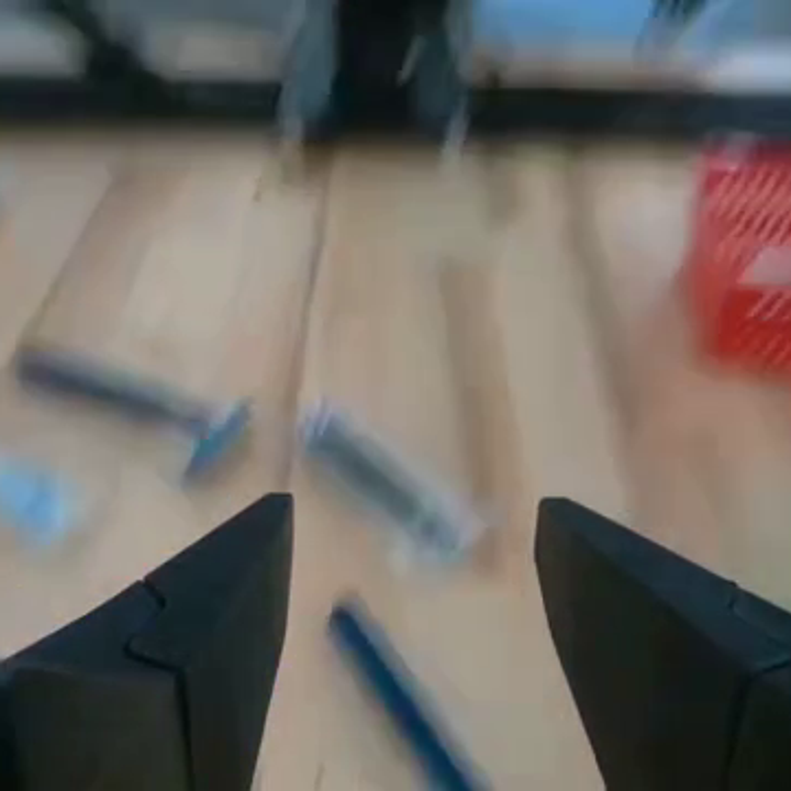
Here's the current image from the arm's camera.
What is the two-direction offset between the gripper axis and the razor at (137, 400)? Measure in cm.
Left 10.7 cm / down 5.1 cm.
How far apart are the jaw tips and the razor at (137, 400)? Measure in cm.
Approximately 22.1 cm.
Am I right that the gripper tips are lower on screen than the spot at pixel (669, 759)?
No.
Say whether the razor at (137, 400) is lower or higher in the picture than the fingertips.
Higher.
